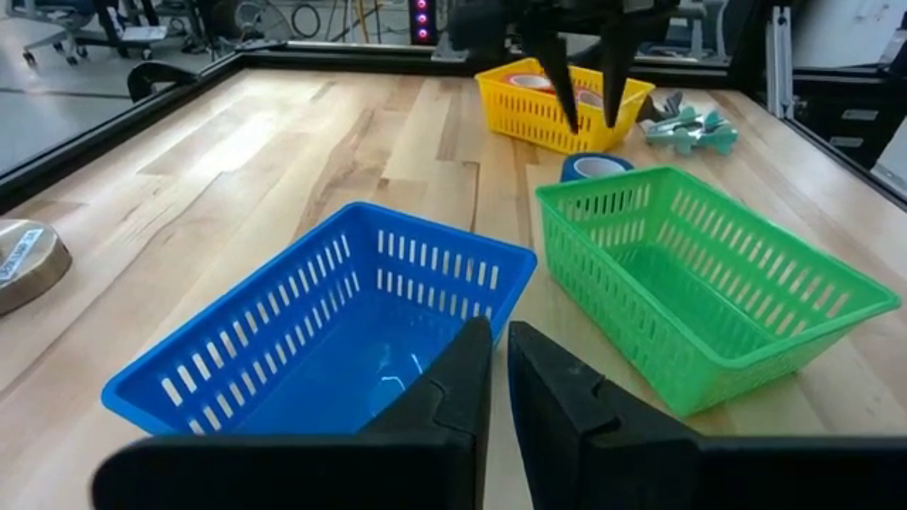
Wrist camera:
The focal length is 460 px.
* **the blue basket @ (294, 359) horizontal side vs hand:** Left
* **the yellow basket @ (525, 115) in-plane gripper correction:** 60 mm right, then 34 mm up
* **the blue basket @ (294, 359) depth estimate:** 242 mm
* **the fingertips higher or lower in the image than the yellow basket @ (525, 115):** Lower
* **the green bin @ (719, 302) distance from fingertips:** 243 mm
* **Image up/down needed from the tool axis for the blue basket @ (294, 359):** Down
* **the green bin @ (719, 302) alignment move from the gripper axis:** 158 mm right, then 70 mm down
